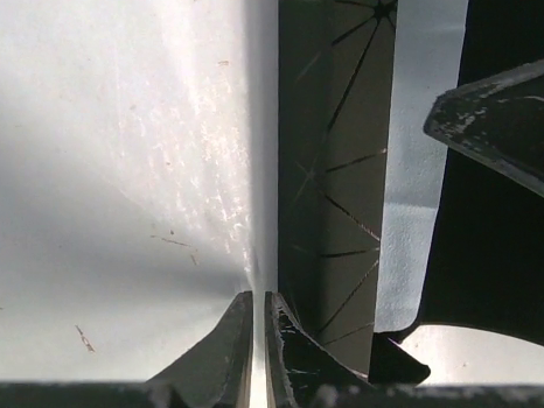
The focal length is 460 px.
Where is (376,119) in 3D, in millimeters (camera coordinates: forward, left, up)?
(124, -28, 22)

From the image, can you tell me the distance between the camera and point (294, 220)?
0.143 metres

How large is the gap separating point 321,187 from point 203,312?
0.191ft

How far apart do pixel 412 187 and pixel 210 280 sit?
79 mm

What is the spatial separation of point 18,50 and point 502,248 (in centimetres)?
17.0

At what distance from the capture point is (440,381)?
0.223 metres

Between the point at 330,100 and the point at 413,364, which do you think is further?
the point at 413,364

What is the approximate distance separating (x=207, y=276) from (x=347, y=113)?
0.067m

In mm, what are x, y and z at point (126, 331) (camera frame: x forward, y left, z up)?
(138, 45, -40)

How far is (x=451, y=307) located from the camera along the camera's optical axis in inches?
7.23

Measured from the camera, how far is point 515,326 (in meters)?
0.180

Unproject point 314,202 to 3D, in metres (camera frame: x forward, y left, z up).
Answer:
(0.133, -0.012, 0.000)

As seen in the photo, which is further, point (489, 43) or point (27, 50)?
point (489, 43)

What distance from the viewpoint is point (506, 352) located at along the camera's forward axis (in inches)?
9.64

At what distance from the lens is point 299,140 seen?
0.435ft

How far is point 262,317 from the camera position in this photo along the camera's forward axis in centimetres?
11.5

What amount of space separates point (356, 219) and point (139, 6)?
0.268ft

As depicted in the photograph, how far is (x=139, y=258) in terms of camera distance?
13.4 cm

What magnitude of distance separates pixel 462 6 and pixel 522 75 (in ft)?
0.130

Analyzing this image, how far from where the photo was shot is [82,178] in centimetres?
12.2

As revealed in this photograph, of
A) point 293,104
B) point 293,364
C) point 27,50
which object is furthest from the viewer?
point 293,104

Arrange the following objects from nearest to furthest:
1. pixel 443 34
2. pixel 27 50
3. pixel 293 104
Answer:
pixel 27 50 < pixel 293 104 < pixel 443 34

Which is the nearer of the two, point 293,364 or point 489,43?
point 293,364
